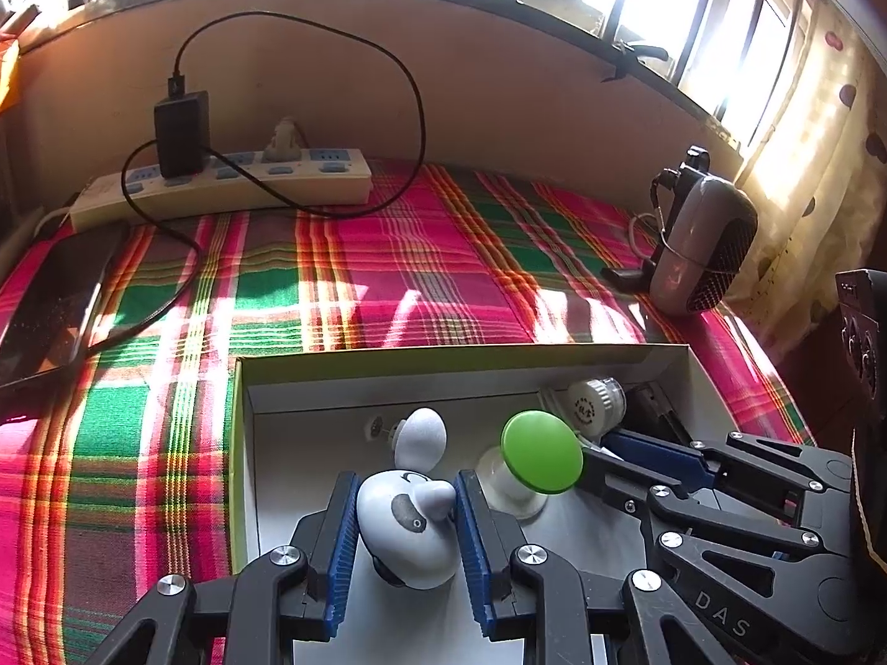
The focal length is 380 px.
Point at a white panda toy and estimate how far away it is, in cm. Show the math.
Position in the image: (404, 510)
Endpoints: (356, 503), (455, 497)
Size in pixels = √((455 − 356)² + (503 − 497)²) = 99 px
Real size ≈ 2.9 cm
Depth = focal length × real size / size in pixels = 380 × 2.9 / 99 = 11.1 cm
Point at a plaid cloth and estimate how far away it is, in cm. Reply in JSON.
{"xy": [103, 496], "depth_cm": 11.3}
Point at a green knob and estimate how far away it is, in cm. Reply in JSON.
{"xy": [541, 451], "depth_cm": 12.7}
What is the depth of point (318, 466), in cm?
14.1
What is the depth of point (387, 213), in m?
0.279
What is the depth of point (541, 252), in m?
0.288
